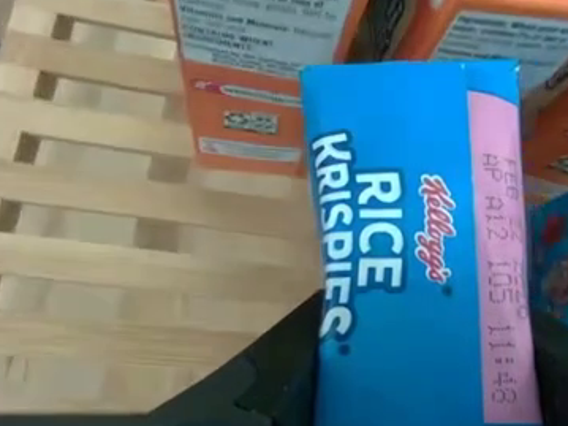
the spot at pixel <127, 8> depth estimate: 22.4 cm
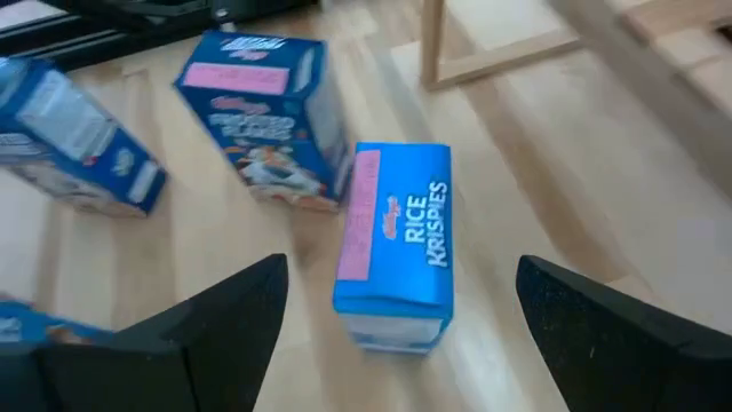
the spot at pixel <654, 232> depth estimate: 24.8 cm
